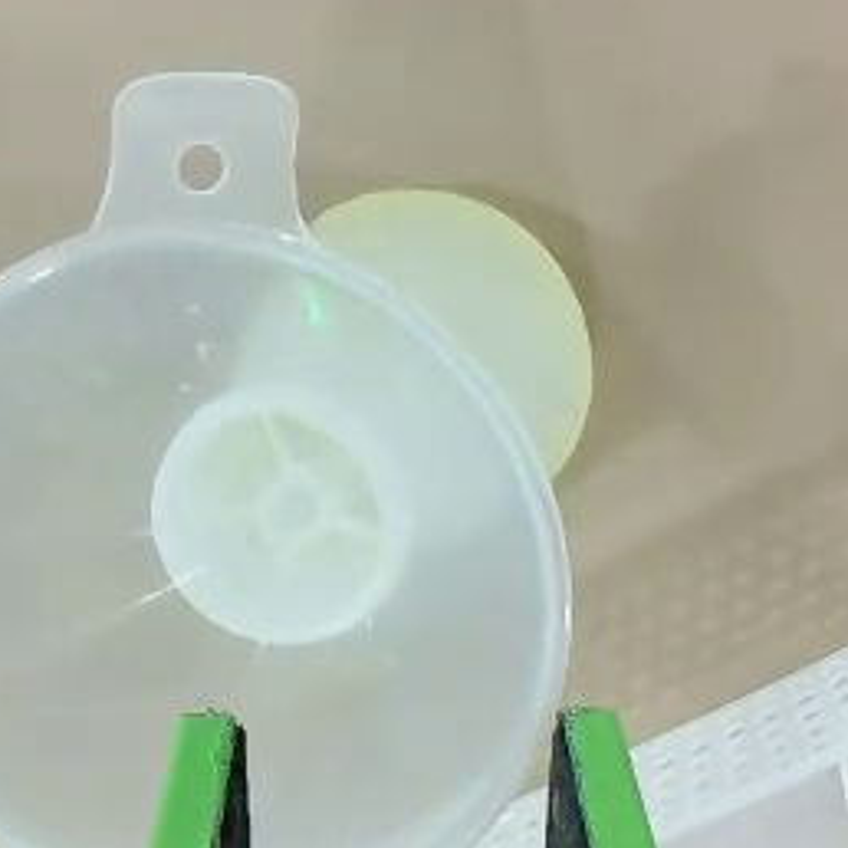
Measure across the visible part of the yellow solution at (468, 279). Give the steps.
Actual span: about 8.9 cm
Edges: (381, 191), (591, 404)
Span in the image = sqrt((591 - 381)^2 + (404 - 191)^2) = 299 px
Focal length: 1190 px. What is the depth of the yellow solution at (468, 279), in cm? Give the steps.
Depth = focal length * actual span / span in the image = 1190 * 8.9 / 299 = 35.4 cm
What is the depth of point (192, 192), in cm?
14.9
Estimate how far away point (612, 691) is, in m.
0.380
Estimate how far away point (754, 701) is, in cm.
36.2
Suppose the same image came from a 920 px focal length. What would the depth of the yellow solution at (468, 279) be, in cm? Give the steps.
Depth = focal length * actual span / span in the image = 920 * 8.9 / 299 = 27.4 cm
